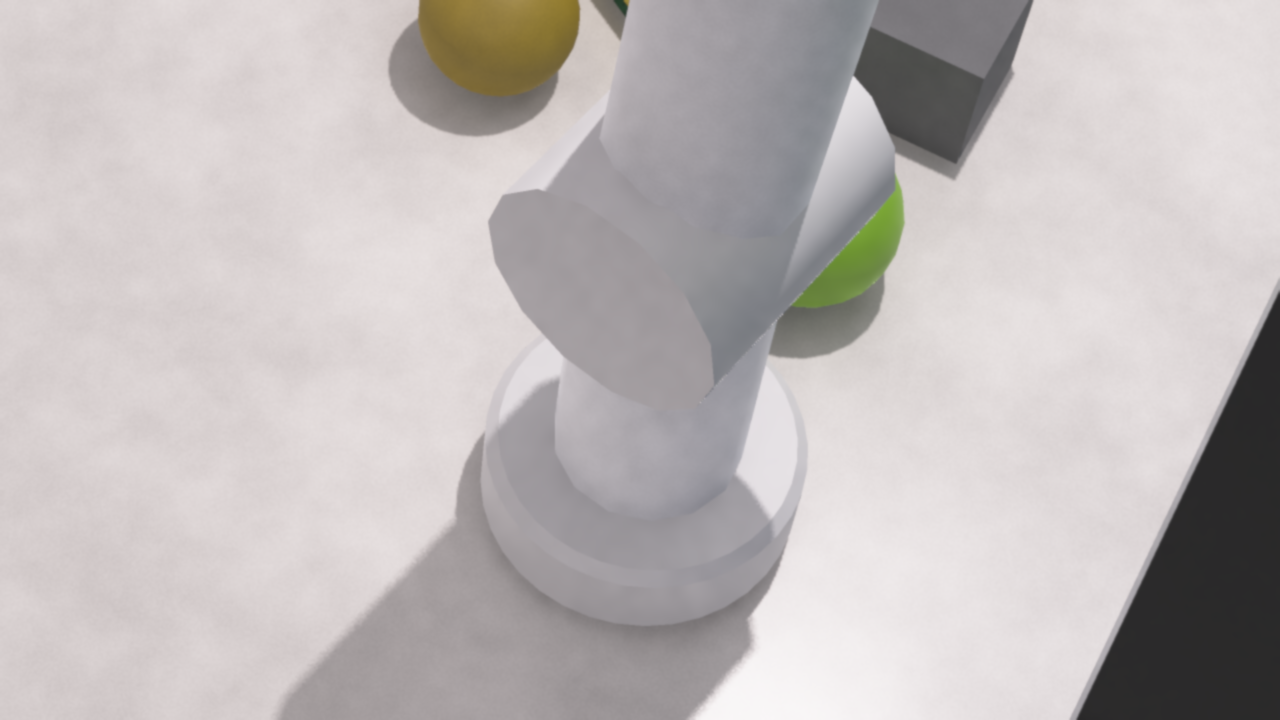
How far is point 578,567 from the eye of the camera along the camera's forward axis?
3.008ft

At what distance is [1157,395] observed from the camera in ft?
3.307

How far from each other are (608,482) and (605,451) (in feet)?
0.054

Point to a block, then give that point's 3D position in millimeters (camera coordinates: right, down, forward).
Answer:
[939, 66], at (103, -101, 1013)

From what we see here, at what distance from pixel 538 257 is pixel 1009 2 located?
281 mm

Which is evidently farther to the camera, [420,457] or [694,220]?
[420,457]

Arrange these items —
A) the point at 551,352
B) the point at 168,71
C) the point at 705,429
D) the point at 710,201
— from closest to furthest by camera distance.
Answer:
the point at 710,201
the point at 705,429
the point at 551,352
the point at 168,71

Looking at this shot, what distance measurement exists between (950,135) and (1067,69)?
6.6 centimetres

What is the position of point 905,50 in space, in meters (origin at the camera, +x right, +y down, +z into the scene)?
(0.092, -0.107, 1.015)

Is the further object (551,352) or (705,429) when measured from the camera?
(551,352)

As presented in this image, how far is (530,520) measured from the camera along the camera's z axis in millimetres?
921

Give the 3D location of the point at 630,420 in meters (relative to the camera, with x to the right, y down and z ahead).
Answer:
(-0.003, 0.018, 0.875)

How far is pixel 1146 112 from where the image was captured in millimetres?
1071

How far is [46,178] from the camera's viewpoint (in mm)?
1011

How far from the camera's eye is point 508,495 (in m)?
0.926

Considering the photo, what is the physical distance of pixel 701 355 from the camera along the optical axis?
31.18 inches

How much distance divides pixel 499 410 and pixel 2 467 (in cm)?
16.3

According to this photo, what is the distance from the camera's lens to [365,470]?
96.4 centimetres
